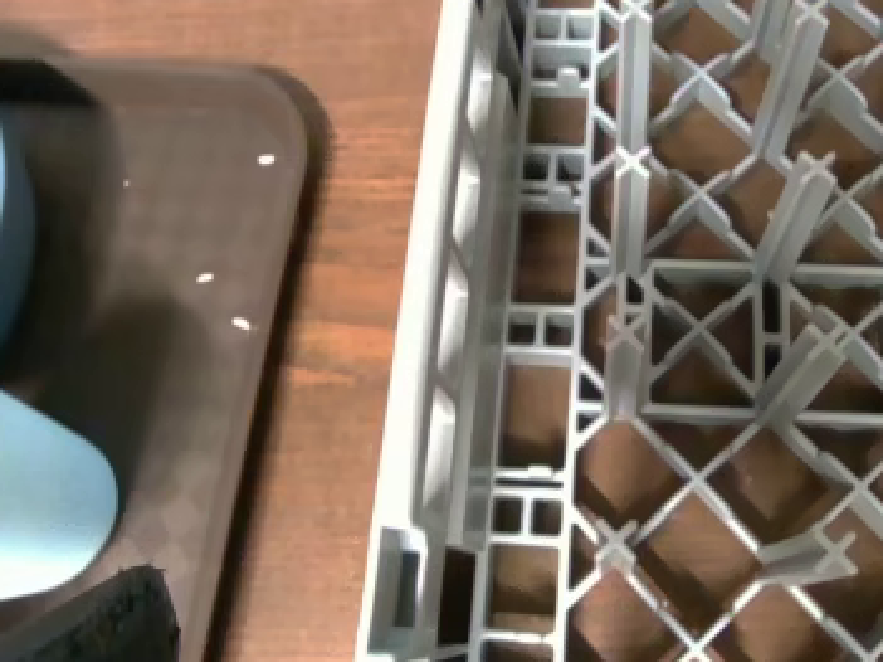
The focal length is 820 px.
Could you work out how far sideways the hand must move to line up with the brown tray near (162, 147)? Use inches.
6.8 inches left

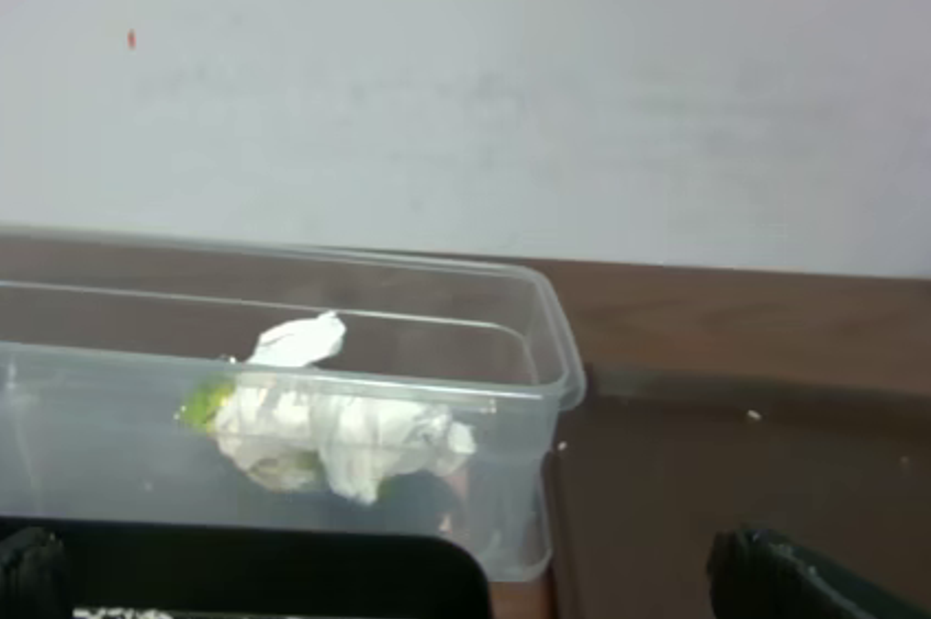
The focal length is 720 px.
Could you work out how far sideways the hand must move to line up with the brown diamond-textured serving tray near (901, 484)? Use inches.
11.2 inches right

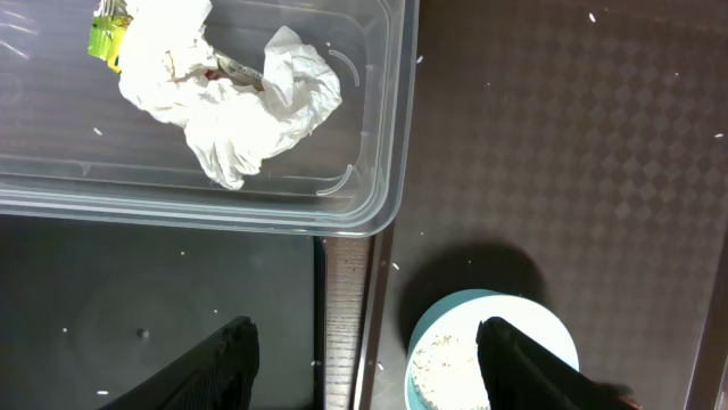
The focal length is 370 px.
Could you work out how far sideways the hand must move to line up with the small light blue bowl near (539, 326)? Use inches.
4.7 inches right

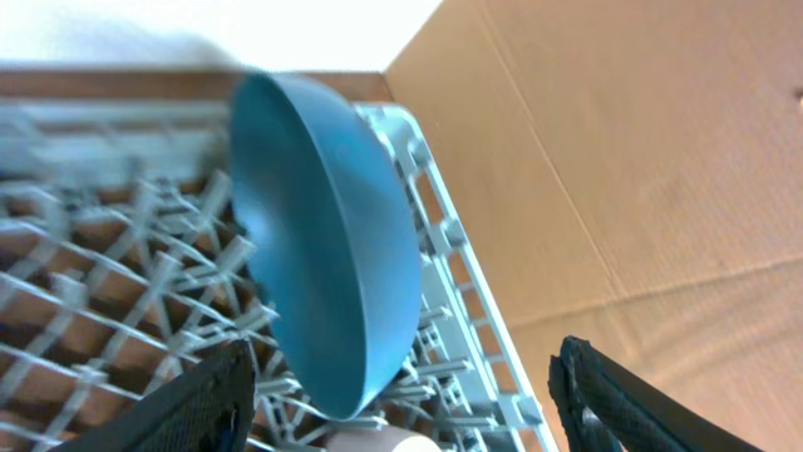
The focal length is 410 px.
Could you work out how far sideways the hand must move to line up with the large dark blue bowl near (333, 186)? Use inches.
1.0 inches left

